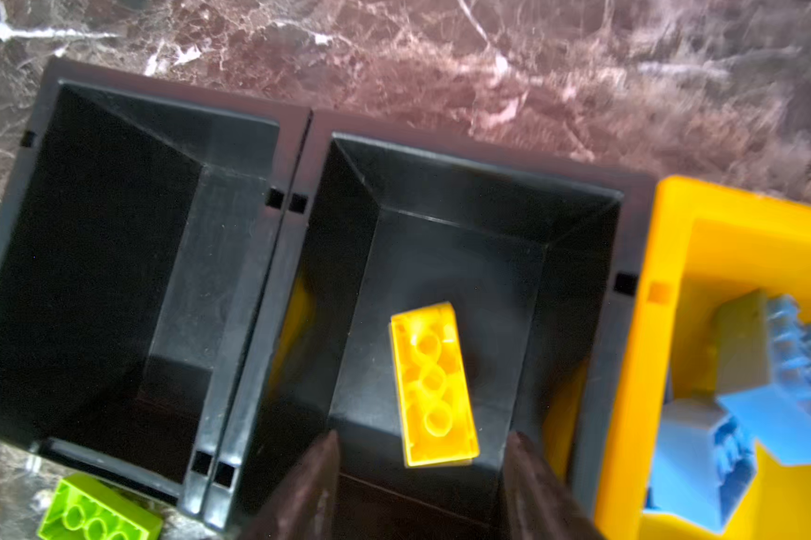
To get the yellow lego located at <432, 390> sliding away from the green brick located at <89, 513>, which side of it do I hit, right or left, camera view?
Options: right | left
=> left
In the horizontal range covered by the green brick located at <89, 513> and the yellow lego located at <432, 390>, is the green brick located at <89, 513> at the left or right end?
Options: right | left
=> left
Does a leftward nudge carry the blue brick located at <782, 389> toward the centre or away from the centre of the image?
Options: away from the centre | toward the centre
=> toward the centre
With pixel columns counted from the left edge, is the centre column minus the yellow bin located at <732, 242>'s column negative or positive?
Options: negative | positive
=> negative
